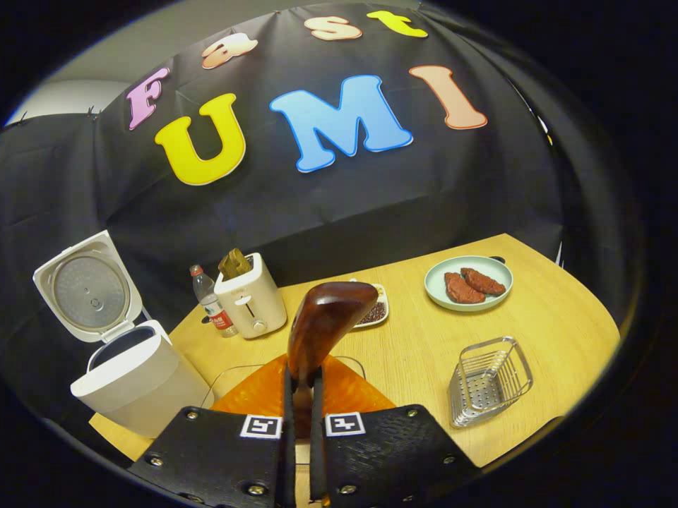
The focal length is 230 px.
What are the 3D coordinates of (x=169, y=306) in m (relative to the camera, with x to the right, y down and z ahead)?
(-0.724, 0.263, 0.758)

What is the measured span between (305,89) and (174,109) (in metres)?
0.47

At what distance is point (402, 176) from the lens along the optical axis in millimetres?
567

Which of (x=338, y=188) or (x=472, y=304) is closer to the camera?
(x=472, y=304)

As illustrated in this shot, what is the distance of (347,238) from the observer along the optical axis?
64.3 centimetres

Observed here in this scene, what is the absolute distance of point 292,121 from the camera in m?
0.53

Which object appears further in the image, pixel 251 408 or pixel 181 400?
pixel 181 400

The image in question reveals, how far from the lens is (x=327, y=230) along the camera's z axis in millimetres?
639

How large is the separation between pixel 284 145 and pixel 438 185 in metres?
0.44

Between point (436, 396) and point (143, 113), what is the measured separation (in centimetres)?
121.7

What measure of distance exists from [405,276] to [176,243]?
76.3 centimetres

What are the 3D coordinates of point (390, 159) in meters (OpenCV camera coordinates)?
(0.148, -0.285, 0.552)

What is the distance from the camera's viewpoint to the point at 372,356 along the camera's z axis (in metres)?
0.35

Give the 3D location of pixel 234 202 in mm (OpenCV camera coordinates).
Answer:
(-310, -178, 617)

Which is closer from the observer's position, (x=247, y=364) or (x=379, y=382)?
(x=379, y=382)

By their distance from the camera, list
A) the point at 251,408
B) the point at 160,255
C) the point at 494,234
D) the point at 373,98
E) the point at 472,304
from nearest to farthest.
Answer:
the point at 251,408
the point at 472,304
the point at 373,98
the point at 494,234
the point at 160,255

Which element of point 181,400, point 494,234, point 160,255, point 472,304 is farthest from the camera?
point 160,255

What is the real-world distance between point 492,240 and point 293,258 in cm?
62.7

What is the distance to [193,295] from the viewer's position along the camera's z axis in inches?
29.10

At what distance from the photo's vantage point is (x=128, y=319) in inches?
12.94

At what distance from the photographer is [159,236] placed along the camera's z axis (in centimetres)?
64.8

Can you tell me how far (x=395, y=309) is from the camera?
46.0cm

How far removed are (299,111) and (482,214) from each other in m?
0.62
